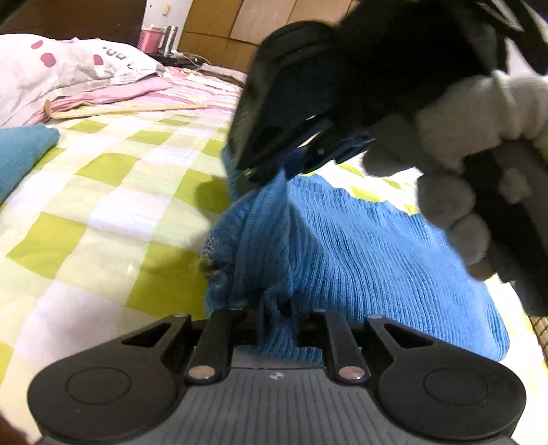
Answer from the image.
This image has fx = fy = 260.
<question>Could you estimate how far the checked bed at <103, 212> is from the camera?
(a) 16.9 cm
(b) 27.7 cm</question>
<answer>(a)</answer>
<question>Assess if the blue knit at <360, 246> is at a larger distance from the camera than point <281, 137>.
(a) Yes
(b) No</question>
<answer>(a)</answer>
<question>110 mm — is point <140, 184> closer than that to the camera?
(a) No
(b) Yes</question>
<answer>(a)</answer>
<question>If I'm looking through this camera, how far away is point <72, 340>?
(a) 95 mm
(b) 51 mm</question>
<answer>(a)</answer>
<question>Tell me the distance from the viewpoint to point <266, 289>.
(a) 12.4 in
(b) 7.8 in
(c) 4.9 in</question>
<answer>(c)</answer>
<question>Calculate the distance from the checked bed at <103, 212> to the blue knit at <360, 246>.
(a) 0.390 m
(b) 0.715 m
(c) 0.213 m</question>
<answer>(c)</answer>
